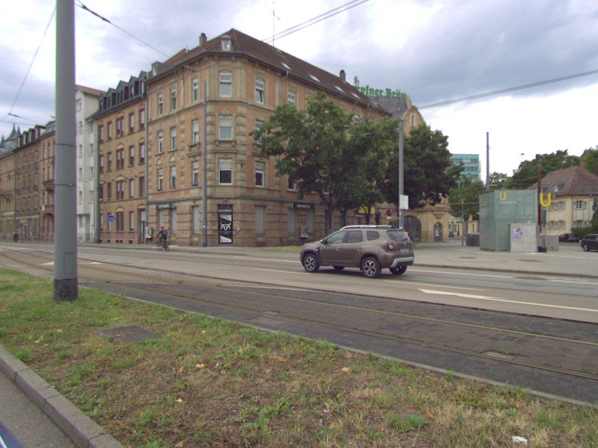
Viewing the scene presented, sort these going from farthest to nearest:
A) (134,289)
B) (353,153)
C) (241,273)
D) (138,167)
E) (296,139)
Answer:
(138,167) > (353,153) > (296,139) > (241,273) > (134,289)

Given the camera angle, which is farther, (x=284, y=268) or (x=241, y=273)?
(x=284, y=268)

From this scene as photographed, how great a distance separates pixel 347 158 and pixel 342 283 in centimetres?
1797

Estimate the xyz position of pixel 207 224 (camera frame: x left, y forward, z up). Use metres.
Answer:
(7.39, 33.87, -0.05)

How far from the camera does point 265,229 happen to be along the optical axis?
35.8 meters

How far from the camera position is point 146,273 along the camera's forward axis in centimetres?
1508

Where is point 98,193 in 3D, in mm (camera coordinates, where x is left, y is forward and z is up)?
(22291, 47149, 3353)

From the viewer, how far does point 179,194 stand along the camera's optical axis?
3670 cm

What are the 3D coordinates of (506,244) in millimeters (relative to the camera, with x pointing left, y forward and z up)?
(-14027, 27176, -1364)

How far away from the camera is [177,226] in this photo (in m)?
37.2

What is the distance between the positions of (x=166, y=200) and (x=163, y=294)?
1182 inches

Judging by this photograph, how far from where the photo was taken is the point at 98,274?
49.0 feet

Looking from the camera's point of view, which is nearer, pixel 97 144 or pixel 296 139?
pixel 296 139

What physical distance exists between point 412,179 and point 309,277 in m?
25.4

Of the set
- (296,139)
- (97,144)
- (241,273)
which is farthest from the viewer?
(97,144)

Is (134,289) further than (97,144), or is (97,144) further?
(97,144)

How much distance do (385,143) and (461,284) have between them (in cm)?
2209

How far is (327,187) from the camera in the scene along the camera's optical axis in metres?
36.0

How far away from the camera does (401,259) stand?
12.2 metres

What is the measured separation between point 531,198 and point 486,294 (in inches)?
831

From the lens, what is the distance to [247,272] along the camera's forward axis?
15360mm

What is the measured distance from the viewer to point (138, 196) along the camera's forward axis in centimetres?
4224

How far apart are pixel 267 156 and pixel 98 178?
2270 cm
